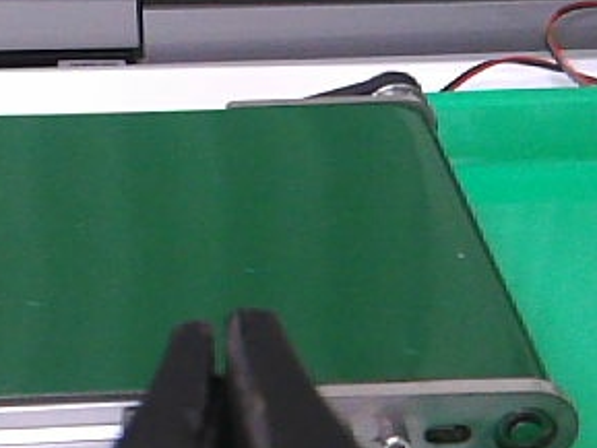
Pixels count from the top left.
I want to know how far the spot at (366,397) is from the camera. A rough figure will do.
approximately 263 mm
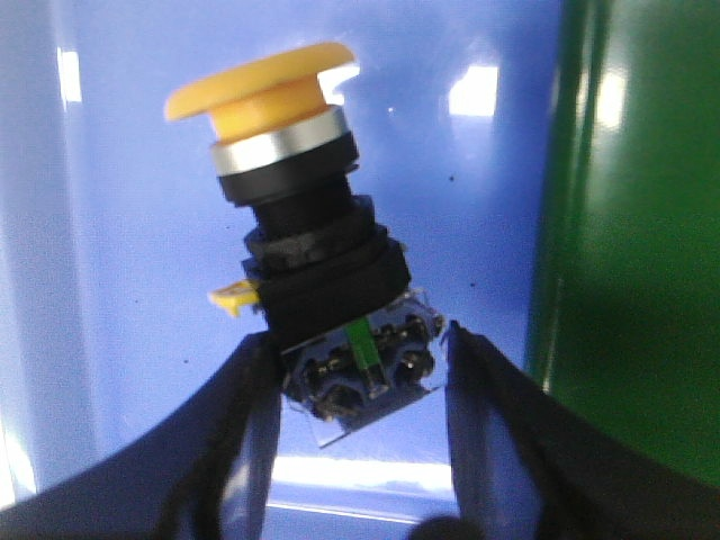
I want to know how far the spot at (719,484) is from the camera. A rough figure will do.
approximately 166 mm
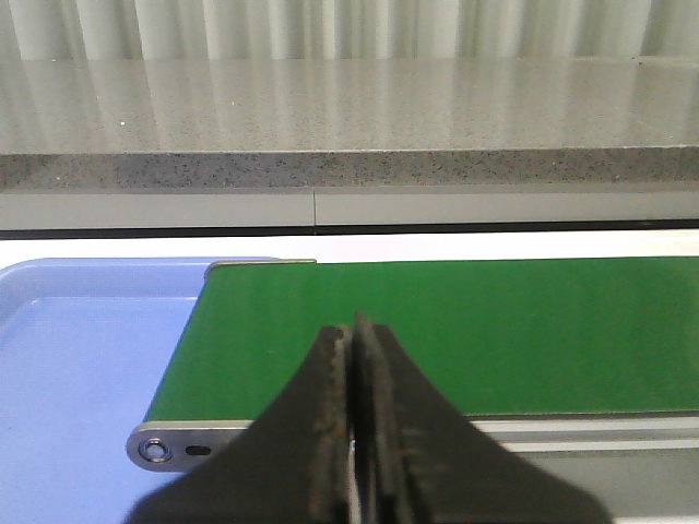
I want to know how far the spot at (93,287) is from the camera. A rough figure will do.
approximately 467 mm
